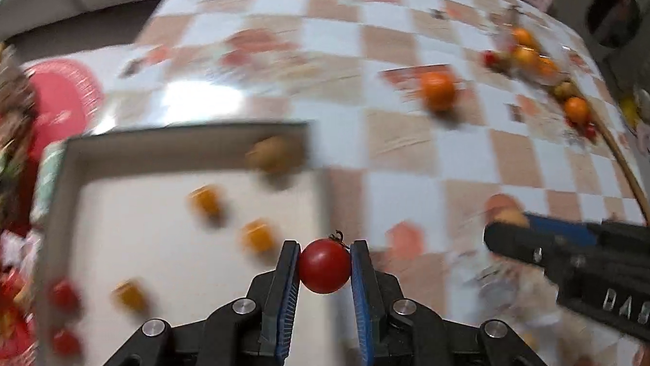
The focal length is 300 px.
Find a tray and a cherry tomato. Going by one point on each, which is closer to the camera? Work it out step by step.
Tray: at (187, 151), depth ≈ 21.3 cm
Cherry tomato: at (323, 266), depth ≈ 10.8 cm
Compare the depths: 10.8 < 21.3
Closer to the camera: cherry tomato
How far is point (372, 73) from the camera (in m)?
0.281
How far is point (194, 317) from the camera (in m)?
0.165
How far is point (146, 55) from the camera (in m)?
0.262
